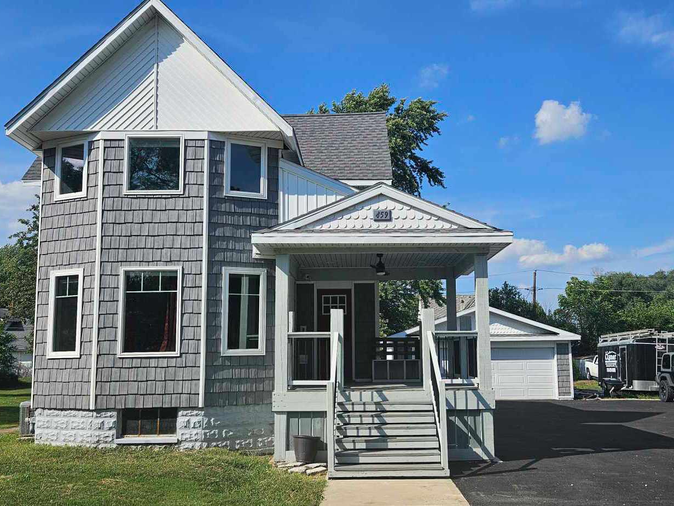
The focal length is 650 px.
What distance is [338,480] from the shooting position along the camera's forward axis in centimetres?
906

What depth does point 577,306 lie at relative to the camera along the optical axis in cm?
4357

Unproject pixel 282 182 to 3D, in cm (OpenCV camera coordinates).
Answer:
(-105, -135, 1243)

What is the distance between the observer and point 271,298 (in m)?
12.1

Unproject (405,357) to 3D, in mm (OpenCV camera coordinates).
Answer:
(1432, 2203, 13763)

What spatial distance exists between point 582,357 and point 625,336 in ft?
50.8

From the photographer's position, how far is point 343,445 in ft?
31.7

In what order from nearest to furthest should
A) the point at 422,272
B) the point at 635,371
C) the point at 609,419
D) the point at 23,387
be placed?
the point at 422,272 < the point at 609,419 < the point at 635,371 < the point at 23,387

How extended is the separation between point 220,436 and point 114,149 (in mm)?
5457

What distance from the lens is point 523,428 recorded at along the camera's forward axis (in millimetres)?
15185

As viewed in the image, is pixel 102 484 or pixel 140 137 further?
pixel 140 137

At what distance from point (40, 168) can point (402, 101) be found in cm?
1994

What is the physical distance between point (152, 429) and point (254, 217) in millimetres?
4168

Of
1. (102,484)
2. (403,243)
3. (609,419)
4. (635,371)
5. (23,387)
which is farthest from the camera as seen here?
(23,387)

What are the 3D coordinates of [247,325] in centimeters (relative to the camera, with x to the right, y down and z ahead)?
(-164, 131, 1186)

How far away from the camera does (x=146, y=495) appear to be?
8137 mm

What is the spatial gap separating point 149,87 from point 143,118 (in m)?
0.60

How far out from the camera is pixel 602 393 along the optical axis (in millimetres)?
27187

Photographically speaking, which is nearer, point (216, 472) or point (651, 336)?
point (216, 472)

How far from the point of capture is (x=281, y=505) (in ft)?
25.2

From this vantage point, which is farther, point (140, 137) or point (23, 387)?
point (23, 387)

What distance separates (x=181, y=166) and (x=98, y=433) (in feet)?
16.0

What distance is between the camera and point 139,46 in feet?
39.4
